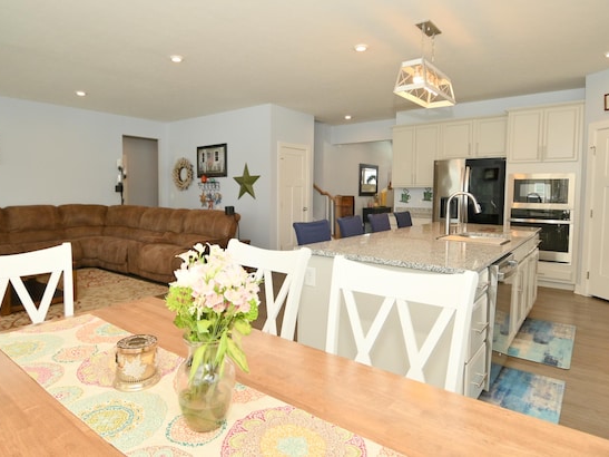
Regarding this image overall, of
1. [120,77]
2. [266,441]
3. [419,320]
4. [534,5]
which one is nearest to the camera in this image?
[266,441]

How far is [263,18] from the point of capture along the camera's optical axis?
3.07m

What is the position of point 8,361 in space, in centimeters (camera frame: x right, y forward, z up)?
(-80, 103, -36)

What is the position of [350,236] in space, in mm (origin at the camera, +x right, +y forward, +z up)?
(380, 3321, -70)

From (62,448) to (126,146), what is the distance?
26.5 feet

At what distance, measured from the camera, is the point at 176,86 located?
16.4 ft

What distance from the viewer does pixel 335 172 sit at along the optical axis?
27.3 feet

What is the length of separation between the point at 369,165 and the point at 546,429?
345 inches

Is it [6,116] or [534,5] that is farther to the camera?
[6,116]

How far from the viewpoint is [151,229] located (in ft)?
19.8

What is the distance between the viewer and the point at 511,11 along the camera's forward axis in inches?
120

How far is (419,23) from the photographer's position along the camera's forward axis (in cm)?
321

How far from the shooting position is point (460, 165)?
19.1 feet

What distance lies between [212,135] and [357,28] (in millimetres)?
4093

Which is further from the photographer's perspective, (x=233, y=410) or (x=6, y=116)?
(x=6, y=116)

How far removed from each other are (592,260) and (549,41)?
2.59 metres

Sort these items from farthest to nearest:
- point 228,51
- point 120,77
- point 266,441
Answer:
point 120,77, point 228,51, point 266,441

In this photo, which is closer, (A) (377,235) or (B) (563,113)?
(A) (377,235)

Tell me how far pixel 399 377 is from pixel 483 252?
162 centimetres

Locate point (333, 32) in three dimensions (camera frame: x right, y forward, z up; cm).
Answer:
(24, 337, 167)

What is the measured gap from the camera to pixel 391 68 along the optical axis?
4.34 metres

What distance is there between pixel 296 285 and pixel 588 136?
4.90 meters

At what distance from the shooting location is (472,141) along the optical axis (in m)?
5.83
